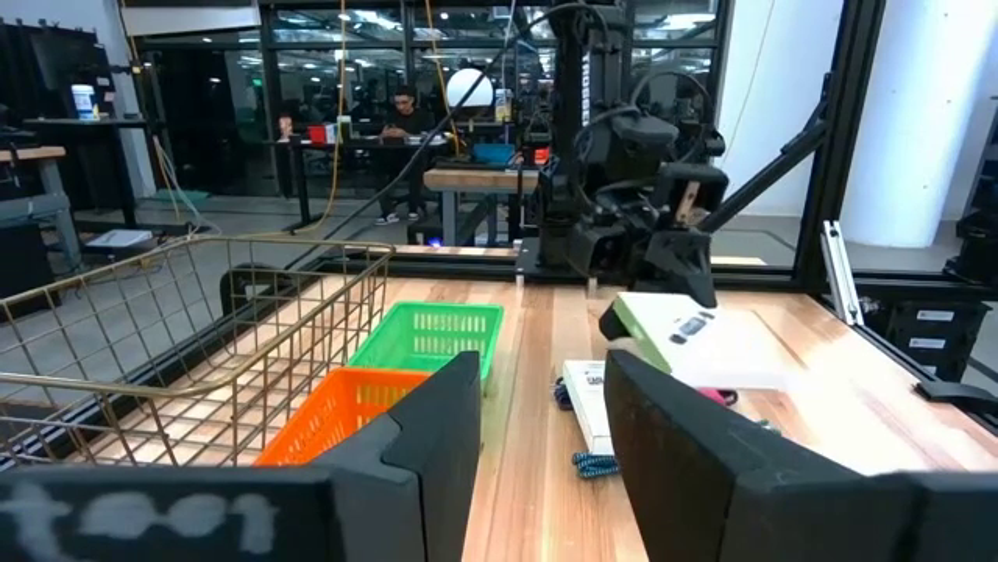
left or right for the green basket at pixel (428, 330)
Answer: left
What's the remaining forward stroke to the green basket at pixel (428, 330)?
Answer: about 0.385 meters
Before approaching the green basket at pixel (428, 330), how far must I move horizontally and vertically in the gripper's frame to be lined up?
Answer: left 0.090 meters, down 0.168 meters
